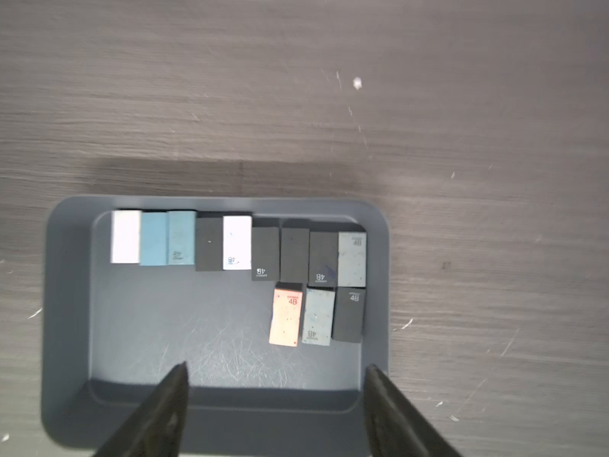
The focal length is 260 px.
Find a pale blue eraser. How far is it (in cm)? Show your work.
Location: (182, 219)
Opposite edges: (181, 211), (181, 264)
Size in the image = 264 - 211 = 53 px
Physical size ≈ 4.4 cm
Distance = focal length × physical size / size in the image = 260 × 4.4 / 53 = 21.6 cm
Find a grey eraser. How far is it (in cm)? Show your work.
Location: (350, 297)
Opposite edges: (346, 341), (351, 288)
Size in the image = √((351 - 346)² + (341 - 288)²) = 53 px
Physical size ≈ 4.4 cm
Distance = focal length × physical size / size in the image = 260 × 4.4 / 53 = 21.6 cm
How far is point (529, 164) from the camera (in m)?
0.23
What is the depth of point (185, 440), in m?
0.21
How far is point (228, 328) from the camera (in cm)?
23.6
